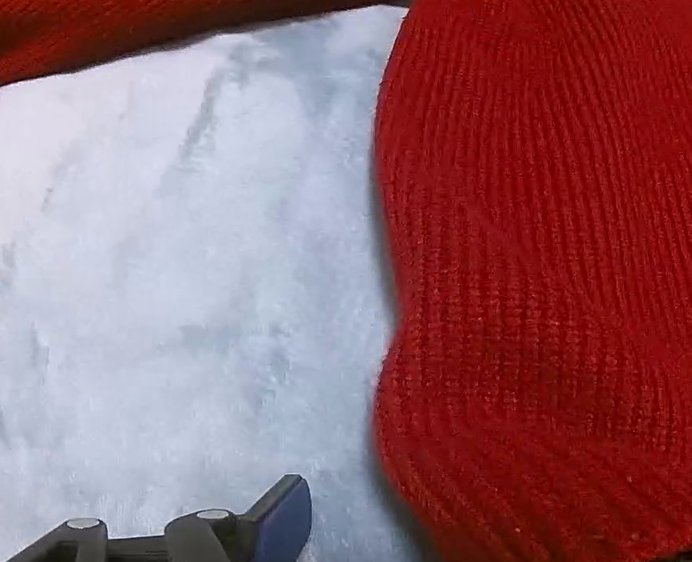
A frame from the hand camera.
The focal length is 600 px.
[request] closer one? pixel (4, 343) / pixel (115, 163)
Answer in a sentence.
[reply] Pixel (4, 343) is nearer.
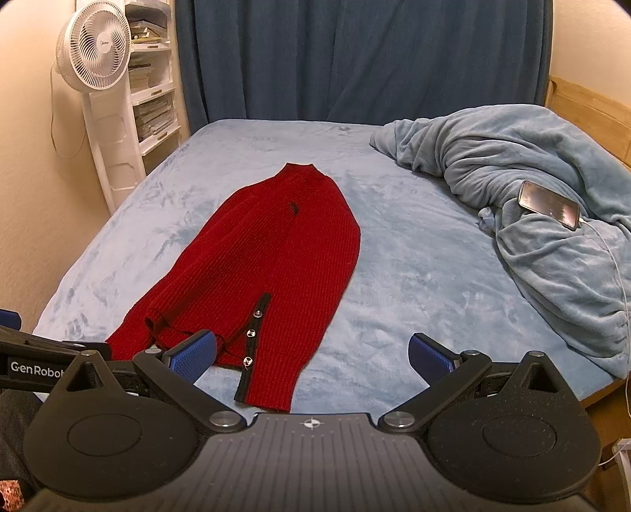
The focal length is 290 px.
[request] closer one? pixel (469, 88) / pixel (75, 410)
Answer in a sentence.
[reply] Pixel (75, 410) is nearer.
